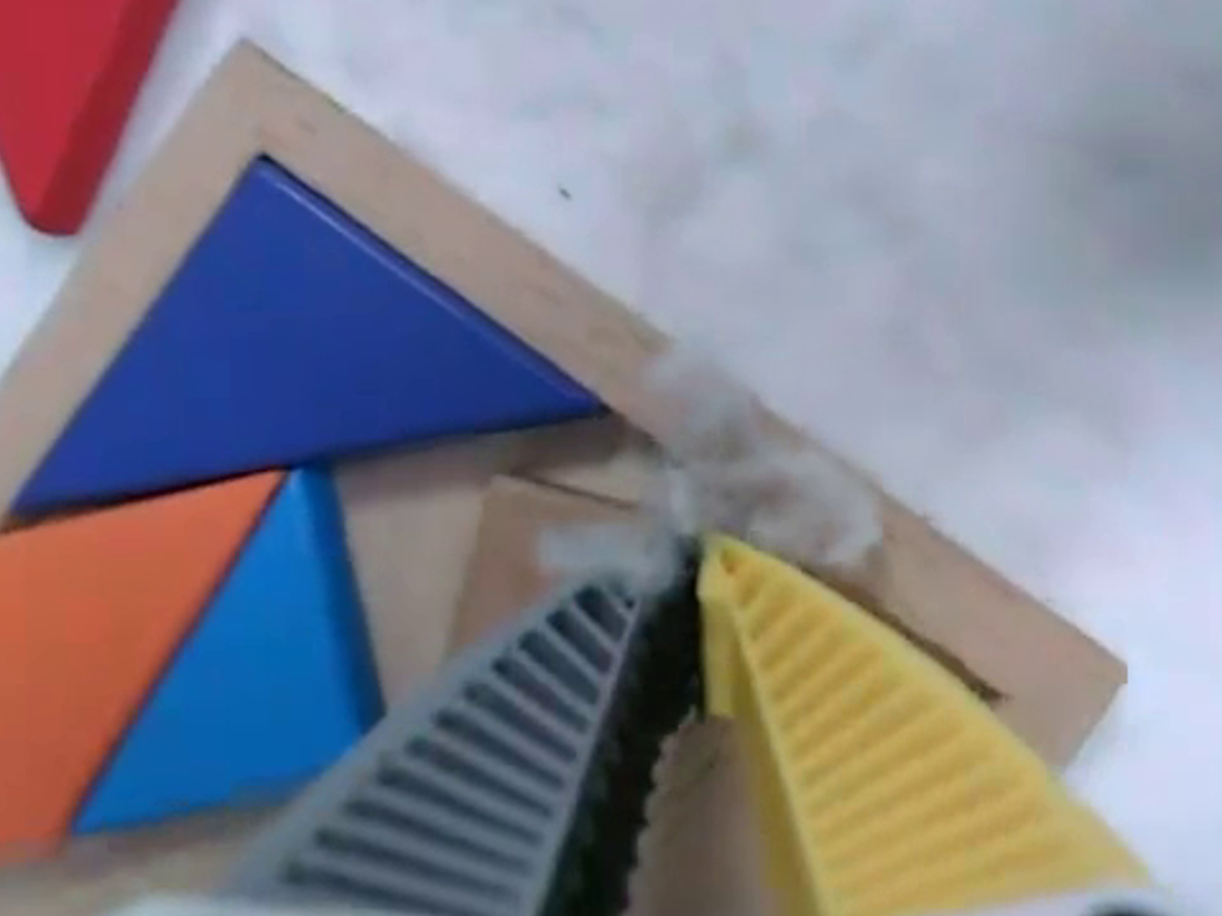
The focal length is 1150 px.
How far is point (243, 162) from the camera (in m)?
0.131
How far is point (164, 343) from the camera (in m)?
0.130
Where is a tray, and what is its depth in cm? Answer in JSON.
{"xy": [973, 600], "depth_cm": 12.5}
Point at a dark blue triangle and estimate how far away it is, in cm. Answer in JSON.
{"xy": [276, 345], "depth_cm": 12.9}
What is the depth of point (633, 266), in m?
0.137
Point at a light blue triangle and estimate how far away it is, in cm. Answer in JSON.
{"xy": [261, 662], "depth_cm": 12.8}
